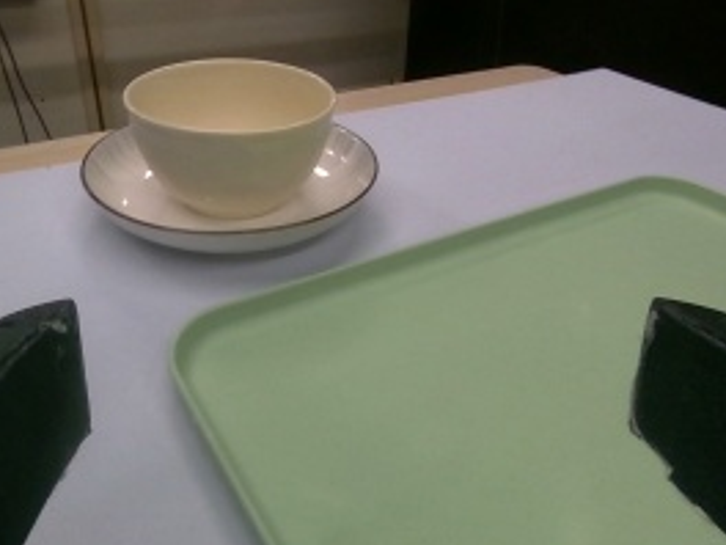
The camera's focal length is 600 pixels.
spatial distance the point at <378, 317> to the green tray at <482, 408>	6.8 cm
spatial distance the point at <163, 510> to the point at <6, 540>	15.4 cm
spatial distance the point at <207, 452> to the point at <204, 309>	7.0 cm
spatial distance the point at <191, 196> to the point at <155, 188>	5.9 cm
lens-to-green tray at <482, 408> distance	25.7 cm
